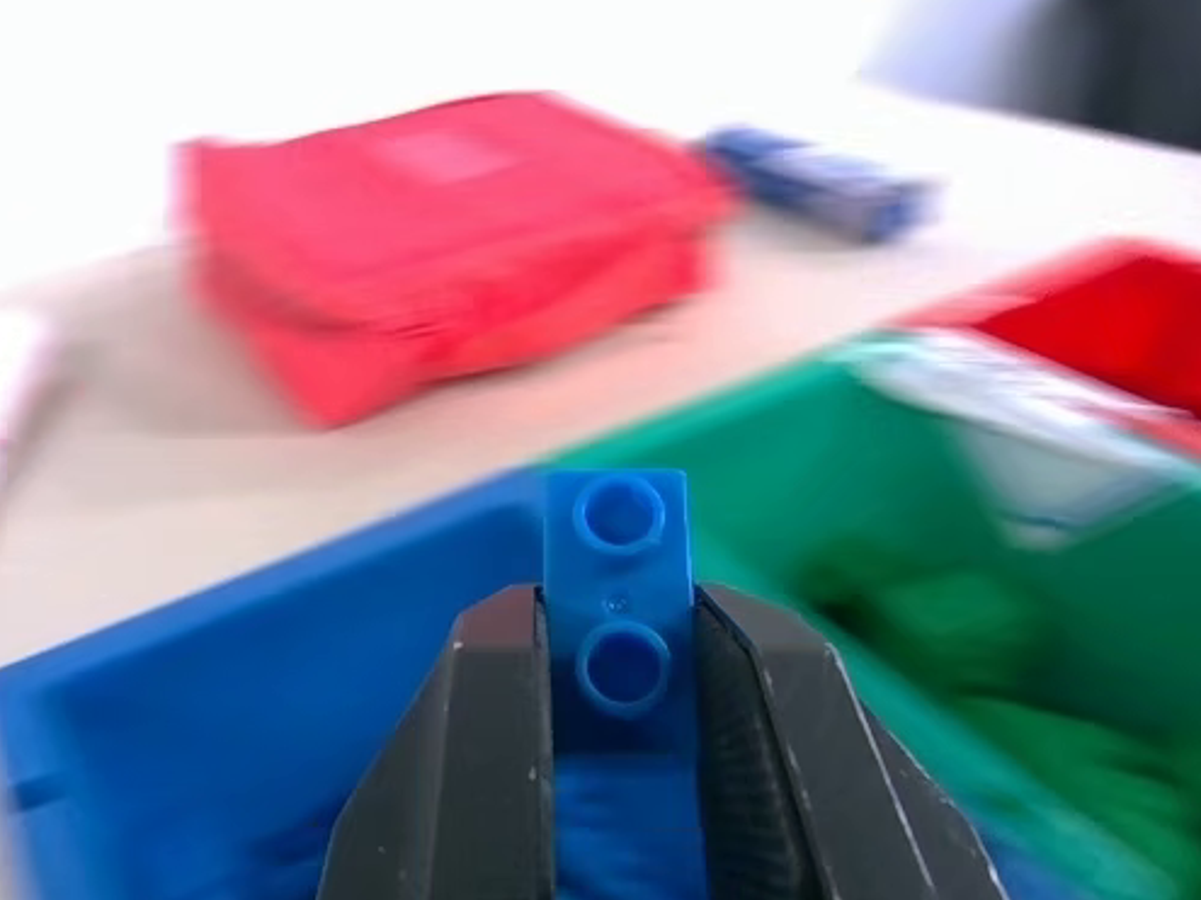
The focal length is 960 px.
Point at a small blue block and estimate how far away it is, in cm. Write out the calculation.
Position in the image: (617, 537)
Endpoints: (616, 470), (621, 749)
Span in pixels = sqrt((621 - 616)**2 + (749 - 470)**2) = 279 px
Real span ~ 2.6 cm
Depth = focal length * real span / span in pixels = 960 * 2.6 / 279 = 8.9 cm
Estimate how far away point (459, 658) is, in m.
0.07
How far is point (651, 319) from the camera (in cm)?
47.5
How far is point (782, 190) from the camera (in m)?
0.58
